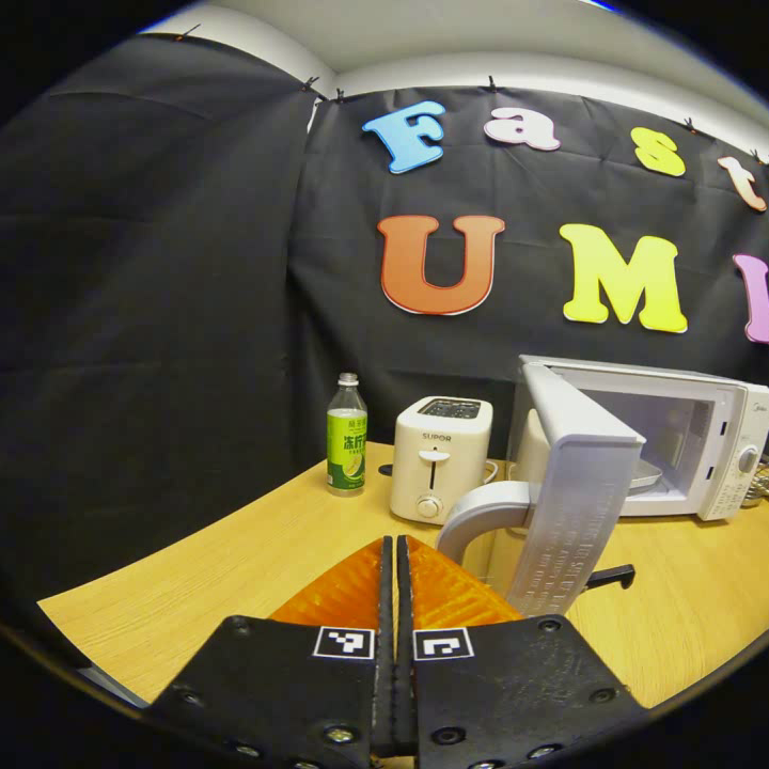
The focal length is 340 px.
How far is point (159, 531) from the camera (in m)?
0.558
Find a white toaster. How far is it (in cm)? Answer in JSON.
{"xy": [444, 423], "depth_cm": 40.8}
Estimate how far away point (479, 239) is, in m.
0.737
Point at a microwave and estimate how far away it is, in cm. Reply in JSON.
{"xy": [677, 468], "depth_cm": 39.8}
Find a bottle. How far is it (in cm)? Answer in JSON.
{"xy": [345, 407], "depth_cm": 48.1}
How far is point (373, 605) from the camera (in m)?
0.087
